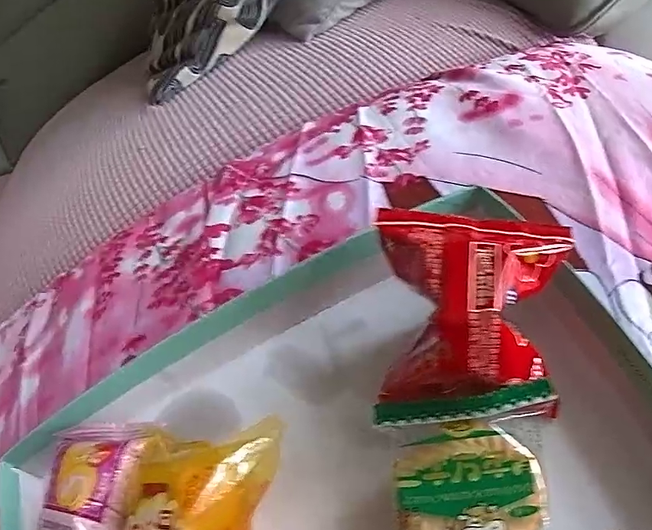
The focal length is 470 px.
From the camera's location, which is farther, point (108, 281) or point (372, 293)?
point (108, 281)

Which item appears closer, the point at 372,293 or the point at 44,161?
the point at 372,293

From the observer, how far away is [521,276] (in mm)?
149

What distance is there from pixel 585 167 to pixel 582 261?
0.244 feet

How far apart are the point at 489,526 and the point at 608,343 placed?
8.4cm

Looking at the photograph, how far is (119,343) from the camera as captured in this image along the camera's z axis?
25.9 centimetres

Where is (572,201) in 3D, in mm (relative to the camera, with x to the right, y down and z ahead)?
(128, -41, 227)

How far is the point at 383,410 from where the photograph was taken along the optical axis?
0.550ft

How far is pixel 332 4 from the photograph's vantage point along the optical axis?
0.429 meters

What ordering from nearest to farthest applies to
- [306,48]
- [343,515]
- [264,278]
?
[343,515]
[264,278]
[306,48]

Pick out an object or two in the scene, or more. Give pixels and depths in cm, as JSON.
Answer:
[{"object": "tray", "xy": [250, 323], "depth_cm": 21.5}]

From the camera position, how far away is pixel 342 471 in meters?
0.168

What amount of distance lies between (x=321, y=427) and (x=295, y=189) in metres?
0.163

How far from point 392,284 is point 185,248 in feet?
0.477

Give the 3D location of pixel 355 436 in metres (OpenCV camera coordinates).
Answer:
(0.011, 0.067, 0.177)

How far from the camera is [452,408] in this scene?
0.152 meters

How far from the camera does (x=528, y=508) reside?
0.392 ft

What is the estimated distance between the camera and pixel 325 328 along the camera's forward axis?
0.217 m
